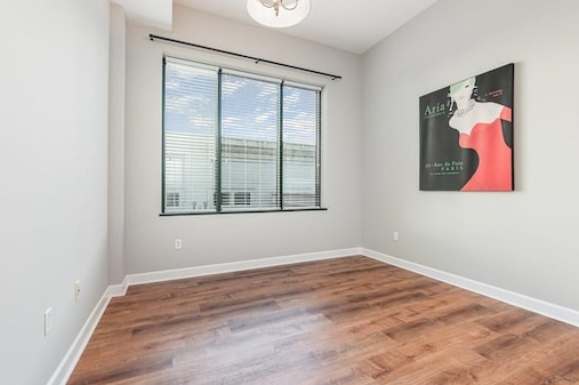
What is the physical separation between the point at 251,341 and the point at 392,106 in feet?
11.4

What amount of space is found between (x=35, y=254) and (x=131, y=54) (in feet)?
8.73

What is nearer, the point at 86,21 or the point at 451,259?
the point at 86,21

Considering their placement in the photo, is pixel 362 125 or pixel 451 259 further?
pixel 362 125

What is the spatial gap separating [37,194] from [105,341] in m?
1.23

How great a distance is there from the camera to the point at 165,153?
333cm

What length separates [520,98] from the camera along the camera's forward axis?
254 centimetres

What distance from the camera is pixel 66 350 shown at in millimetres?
1622

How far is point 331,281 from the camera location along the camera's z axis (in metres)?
3.22

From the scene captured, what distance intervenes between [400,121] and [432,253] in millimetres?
1778

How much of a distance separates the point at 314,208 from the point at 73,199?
119 inches

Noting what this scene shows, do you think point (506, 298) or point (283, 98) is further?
point (283, 98)

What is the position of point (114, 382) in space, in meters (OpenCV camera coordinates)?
(-0.97, 1.05, 1.53)

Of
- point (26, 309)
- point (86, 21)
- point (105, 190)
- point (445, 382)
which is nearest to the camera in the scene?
point (26, 309)

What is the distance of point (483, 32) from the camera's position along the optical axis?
2.84 metres

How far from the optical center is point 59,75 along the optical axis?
60.3 inches

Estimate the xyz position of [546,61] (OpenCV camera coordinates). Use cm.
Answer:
(218, -112, 237)

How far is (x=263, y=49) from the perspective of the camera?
3.78 metres

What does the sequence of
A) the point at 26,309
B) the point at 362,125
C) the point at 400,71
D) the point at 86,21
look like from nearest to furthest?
the point at 26,309, the point at 86,21, the point at 400,71, the point at 362,125

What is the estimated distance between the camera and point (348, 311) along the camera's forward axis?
8.02ft

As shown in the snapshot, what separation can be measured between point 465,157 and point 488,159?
0.81 ft

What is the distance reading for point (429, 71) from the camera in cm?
339

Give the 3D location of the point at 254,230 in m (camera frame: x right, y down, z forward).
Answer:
(-0.48, 0.51, 3.75)
